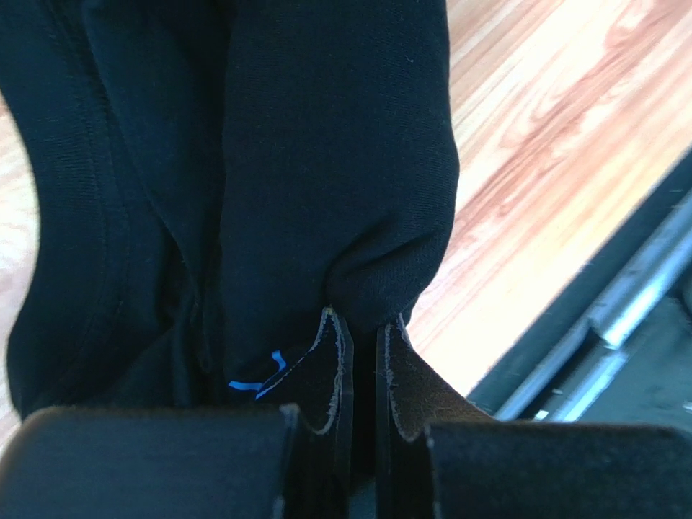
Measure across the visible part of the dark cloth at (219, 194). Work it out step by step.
Real span ≈ 13.0 cm
Edges: (39, 205), (456, 181)
Span in the image = √((456 - 39)² + (205 - 181)²) = 418 px
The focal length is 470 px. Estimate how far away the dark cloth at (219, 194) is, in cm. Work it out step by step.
Depth = focal length × real span / span in the image = 470 × 13.0 / 418 = 14.6 cm
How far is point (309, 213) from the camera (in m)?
0.132
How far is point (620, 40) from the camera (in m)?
0.222
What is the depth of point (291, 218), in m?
0.133
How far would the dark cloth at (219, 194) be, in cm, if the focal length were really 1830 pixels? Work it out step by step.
Depth = focal length × real span / span in the image = 1830 × 13.0 / 418 = 56.9 cm
